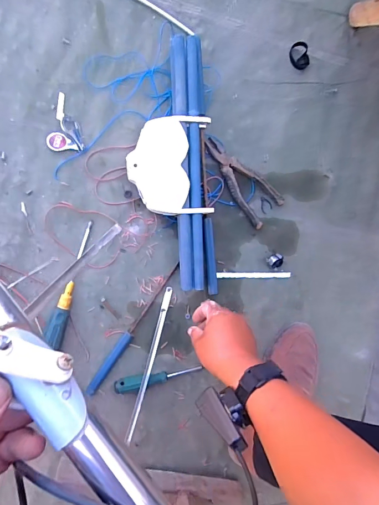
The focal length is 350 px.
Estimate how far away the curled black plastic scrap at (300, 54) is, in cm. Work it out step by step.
Edge pixels: (299, 41), (299, 70)
Real span parallel to the image plane: about 4.8 cm
Span in the image = 70 - 41 = 29 px
Depth = focal length * real span / span in the image = 350 * 4.8 / 29 = 57.9 cm
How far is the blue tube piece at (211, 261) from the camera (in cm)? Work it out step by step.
Edge pixels: (206, 216), (213, 295)
Real span parallel to the image plane: about 13.0 cm
Span in the image = sqrt((213 - 206)^2 + (295 - 216)^2) = 79 px
Depth = focal length * real span / span in the image = 350 * 13.0 / 79 = 57.6 cm
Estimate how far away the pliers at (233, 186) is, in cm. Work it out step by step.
Edge pixels: (209, 136), (279, 206)
Real span parallel to the image plane: about 16.3 cm
Span in the image = sqrt((279 - 209)^2 + (206 - 136)^2) = 99 px
Depth = focal length * real span / span in the image = 350 * 16.3 / 99 = 57.6 cm
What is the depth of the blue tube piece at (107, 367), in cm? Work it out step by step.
Edge pixels: (129, 333), (87, 394)
Real span parallel to the image plane: about 12.1 cm
Span in the image = sqrt((129 - 87)^2 + (394 - 333)^2) = 74 px
Depth = focal length * real span / span in the image = 350 * 12.1 / 74 = 57.2 cm
